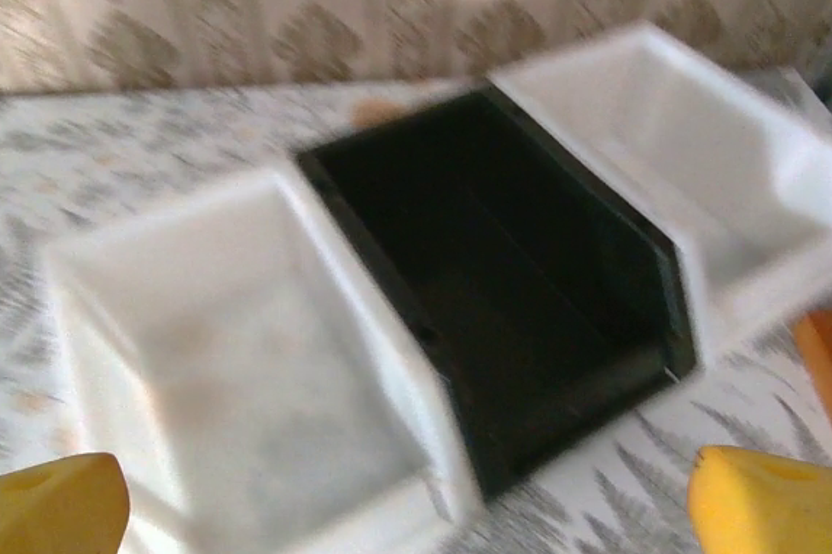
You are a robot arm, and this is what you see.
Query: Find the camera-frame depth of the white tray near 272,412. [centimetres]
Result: 27.9 centimetres
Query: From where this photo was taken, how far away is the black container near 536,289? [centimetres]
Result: 32.1 centimetres
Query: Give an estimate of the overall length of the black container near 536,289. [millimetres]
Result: 176 millimetres
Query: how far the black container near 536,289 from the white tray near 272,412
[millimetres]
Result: 158 millimetres
